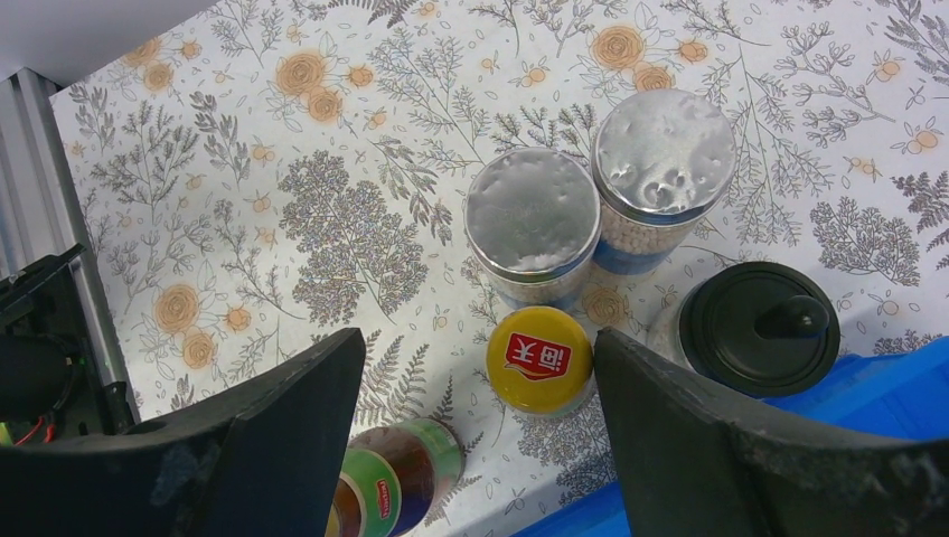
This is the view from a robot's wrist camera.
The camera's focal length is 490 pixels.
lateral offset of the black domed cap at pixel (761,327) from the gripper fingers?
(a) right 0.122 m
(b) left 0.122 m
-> a
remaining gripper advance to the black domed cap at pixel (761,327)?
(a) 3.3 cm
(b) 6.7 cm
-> a
